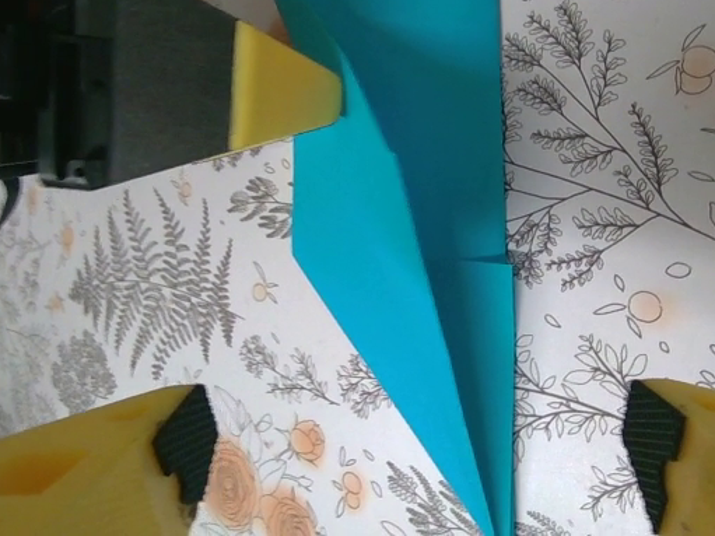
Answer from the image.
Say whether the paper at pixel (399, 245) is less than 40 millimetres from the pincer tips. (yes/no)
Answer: No.
